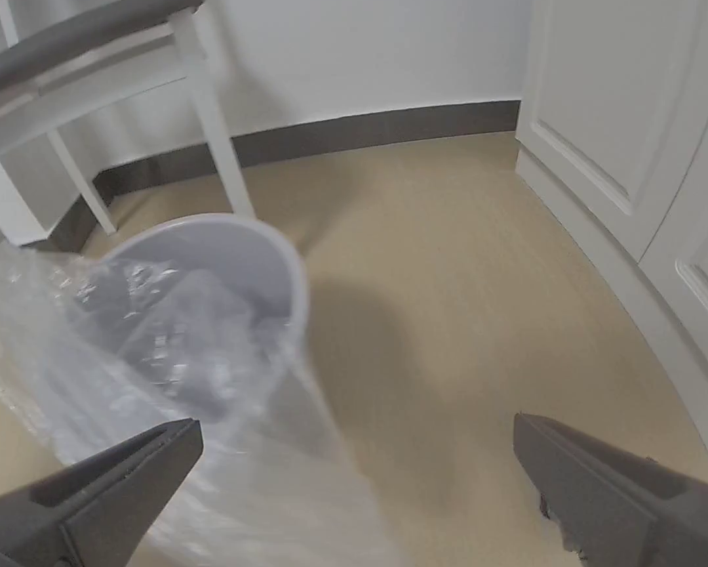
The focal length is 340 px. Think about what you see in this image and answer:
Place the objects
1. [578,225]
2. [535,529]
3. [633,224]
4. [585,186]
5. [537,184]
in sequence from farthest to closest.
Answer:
[537,184], [578,225], [585,186], [633,224], [535,529]

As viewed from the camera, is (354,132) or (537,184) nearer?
(537,184)

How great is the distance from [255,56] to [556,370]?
0.831m

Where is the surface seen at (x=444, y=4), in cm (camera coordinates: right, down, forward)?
(20.6, -62.1, 60.1)

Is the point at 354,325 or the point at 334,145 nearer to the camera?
the point at 354,325

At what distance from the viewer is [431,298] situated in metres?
0.521

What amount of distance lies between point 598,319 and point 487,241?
23.2 cm

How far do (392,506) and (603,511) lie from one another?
13.44 inches

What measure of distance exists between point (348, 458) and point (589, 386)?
1.074 ft

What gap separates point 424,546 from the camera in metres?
0.302

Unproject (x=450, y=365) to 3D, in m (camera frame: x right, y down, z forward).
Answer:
(0.129, 0.111, 0.444)

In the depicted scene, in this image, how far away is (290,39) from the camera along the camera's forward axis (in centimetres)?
63.0

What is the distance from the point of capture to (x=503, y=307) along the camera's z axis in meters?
0.494

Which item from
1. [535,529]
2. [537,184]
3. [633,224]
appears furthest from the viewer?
[537,184]

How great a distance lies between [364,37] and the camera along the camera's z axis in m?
0.646

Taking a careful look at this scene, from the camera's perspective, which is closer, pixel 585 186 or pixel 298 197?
pixel 585 186

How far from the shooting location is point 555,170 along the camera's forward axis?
1.812ft

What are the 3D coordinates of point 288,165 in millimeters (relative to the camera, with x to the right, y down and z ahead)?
(-169, -303, 833)

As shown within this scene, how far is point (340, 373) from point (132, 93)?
0.420 m

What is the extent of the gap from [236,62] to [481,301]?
0.715 meters

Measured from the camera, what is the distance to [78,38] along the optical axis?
0.210 m

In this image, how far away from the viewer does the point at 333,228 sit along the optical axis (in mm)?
650

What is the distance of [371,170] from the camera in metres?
0.780
